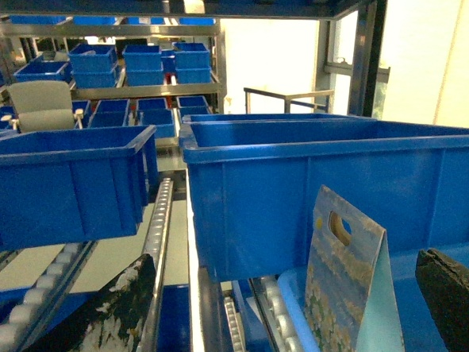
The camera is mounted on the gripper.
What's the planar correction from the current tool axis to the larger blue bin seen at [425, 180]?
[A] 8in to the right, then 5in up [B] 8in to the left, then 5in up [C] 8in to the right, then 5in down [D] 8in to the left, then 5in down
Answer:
C
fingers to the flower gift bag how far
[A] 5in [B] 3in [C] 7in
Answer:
C
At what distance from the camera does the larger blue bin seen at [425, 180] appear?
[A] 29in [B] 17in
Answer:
B
